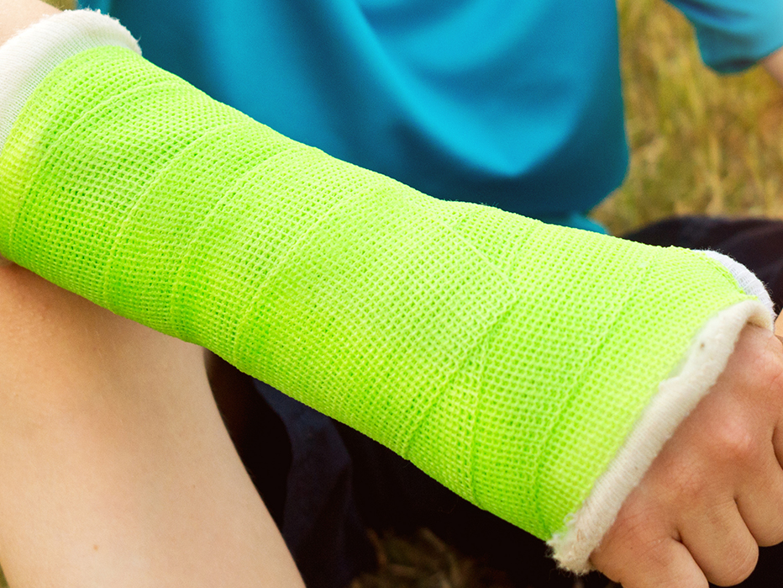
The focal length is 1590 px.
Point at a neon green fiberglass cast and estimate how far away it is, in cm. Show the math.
Position in the image: (349, 284)
Edge pixels: (6, 143), (644, 399)
Size in the image = sqrt((644 - 6)**2 + (399 - 143)**2) = 687 px
Actual size ~ 18.0 cm
Depth = focal length * actual size / size in the image = 1590 * 18.0 / 687 = 41.7 cm
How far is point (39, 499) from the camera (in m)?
0.466
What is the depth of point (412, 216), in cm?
42.3
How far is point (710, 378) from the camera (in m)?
0.399
